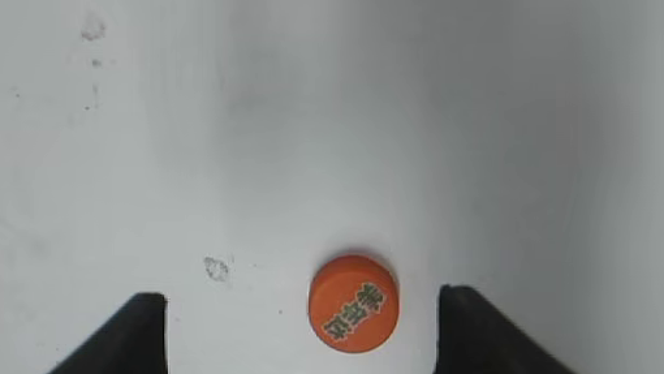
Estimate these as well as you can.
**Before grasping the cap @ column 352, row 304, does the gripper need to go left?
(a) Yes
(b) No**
(b) No

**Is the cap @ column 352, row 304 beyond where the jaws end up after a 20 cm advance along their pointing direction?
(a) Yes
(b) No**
(b) No

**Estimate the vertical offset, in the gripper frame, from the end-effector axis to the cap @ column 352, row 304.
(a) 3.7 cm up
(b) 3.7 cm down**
(b) 3.7 cm down

